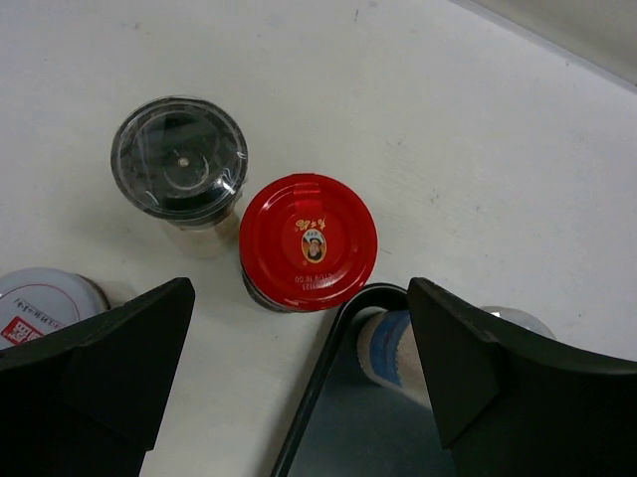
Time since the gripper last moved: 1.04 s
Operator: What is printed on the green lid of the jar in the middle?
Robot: The lid of the middle jar is red, not green, and it has a small portrait and some lettering on it.
Operator: Depth to the dark-lidded jar at pixel (180, 160), please.
Robot: 18.0 cm
Operator: Any idea how far the surface at (385, 188) is from the white-capped jar at pixel (40, 299)?
Robot: 26.1 cm
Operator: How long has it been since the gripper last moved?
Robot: 1.04 s
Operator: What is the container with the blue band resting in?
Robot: It is resting in the dark tray.
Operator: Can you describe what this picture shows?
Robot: Two dark gripper fingers reach over a pale surface holding several jars and containers and a dark tray, seen from above.
